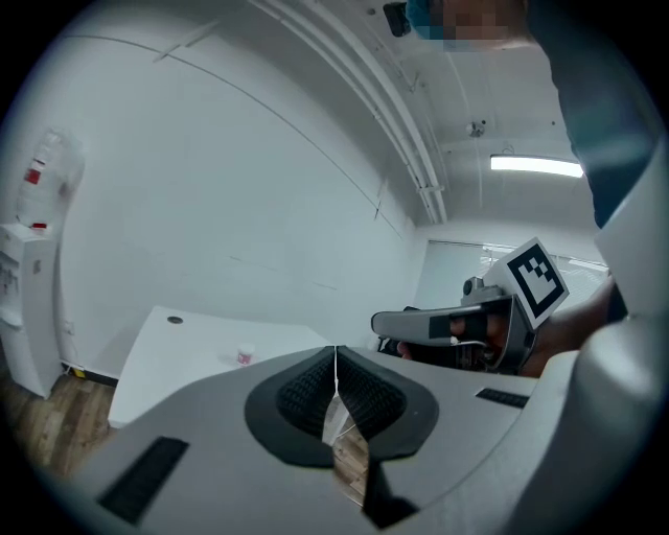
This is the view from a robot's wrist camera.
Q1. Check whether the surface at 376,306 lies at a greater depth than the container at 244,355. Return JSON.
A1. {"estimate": true}

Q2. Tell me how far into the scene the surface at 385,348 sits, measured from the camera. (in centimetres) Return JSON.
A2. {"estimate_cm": 204.8}

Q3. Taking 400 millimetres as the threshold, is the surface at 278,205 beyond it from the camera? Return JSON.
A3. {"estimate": true}

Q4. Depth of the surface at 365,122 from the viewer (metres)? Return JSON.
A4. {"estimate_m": 1.499}

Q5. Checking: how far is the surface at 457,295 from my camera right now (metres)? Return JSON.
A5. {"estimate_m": 2.090}

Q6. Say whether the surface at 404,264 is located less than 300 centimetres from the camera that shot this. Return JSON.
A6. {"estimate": true}

